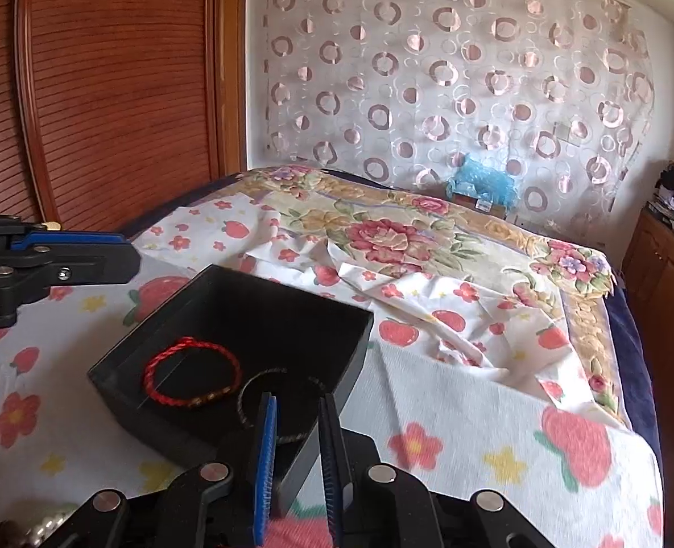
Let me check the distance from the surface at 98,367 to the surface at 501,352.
678 mm
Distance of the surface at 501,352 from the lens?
638 mm
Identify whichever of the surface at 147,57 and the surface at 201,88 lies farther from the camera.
the surface at 201,88
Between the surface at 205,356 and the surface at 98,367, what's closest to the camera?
the surface at 98,367
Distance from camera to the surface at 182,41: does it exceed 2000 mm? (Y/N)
N
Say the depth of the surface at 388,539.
57 mm
